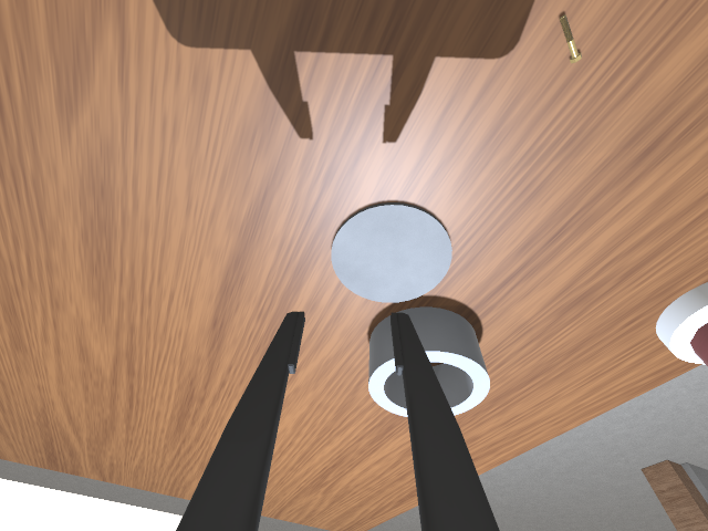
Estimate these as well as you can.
<question>Please tell me the depth of the coaster at (391, 252) as seen from the camera.</question>
<answer>245 mm</answer>
<question>Camera distance of the bolt at (570, 40)?</question>
<answer>160 mm</answer>
<question>The surface at (551, 180): less than 500 mm from camera? Return a boolean.</question>
<answer>true</answer>
